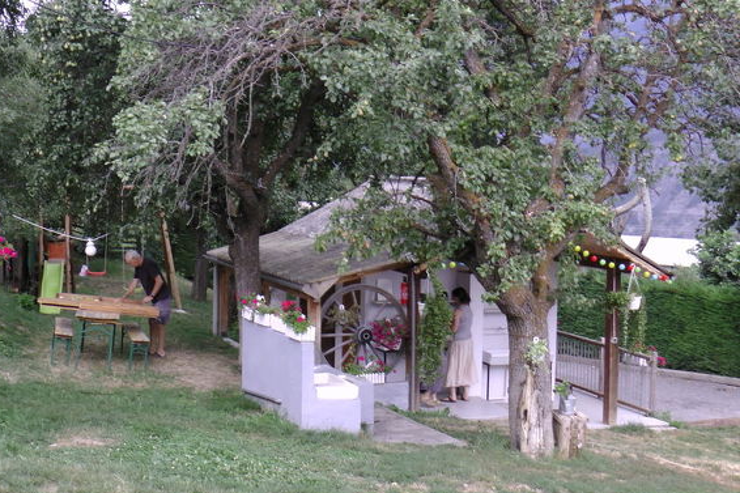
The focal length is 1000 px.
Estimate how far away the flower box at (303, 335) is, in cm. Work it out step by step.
Edge pixels: (285, 334), (315, 334)
Real size ≈ 35.2 cm
Size in pixels = 315 − 285 = 30 px
Distance = focal length × real size / size in pixels = 1000 × 35.2 / 30 = 1173.3 cm
